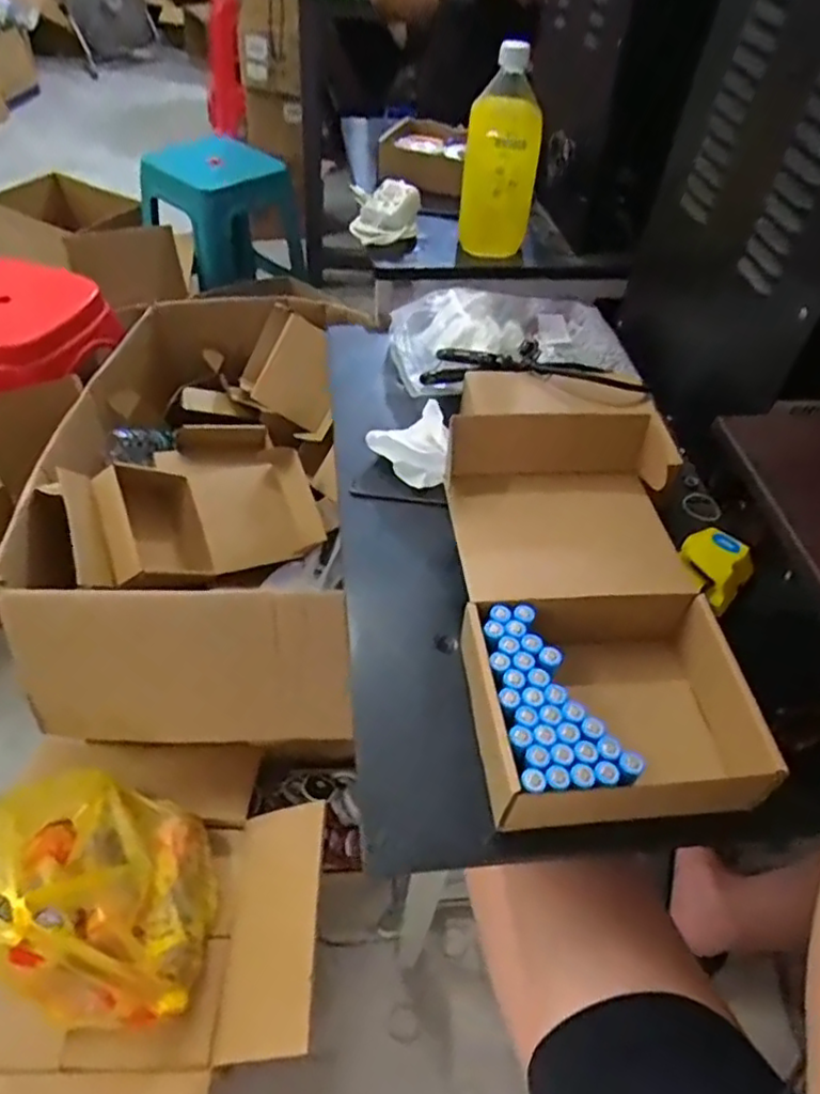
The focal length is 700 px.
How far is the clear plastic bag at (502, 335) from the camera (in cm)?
70.9
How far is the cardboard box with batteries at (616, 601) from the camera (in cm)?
49.5
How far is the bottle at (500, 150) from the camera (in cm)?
76.0
